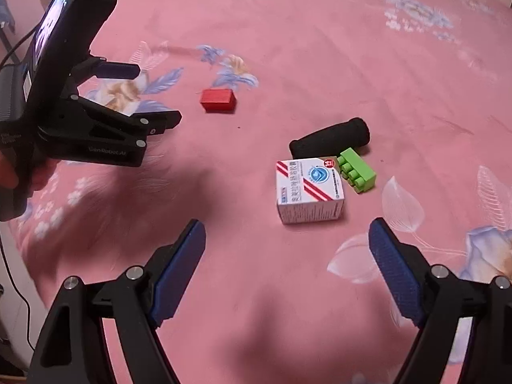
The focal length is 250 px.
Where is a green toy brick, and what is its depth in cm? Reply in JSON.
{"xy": [358, 174], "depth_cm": 22.9}
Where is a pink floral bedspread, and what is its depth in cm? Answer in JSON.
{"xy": [287, 322], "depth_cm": 16.8}
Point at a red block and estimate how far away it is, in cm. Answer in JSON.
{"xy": [216, 100], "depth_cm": 28.7}
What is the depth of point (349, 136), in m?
0.247
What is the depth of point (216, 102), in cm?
28.6
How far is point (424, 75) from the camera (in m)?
0.349
